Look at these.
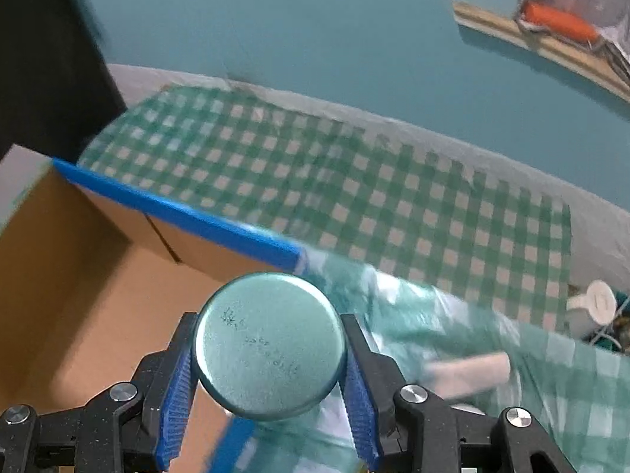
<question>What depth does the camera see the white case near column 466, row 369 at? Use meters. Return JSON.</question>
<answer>{"result_m": 0.217}</answer>
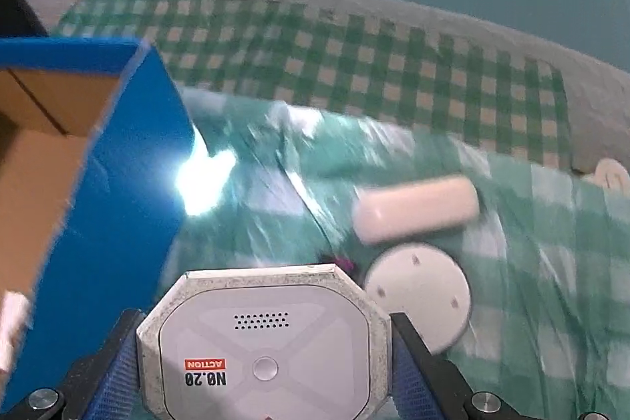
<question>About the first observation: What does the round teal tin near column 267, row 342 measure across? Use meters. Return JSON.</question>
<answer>{"result_m": 0.045}</answer>
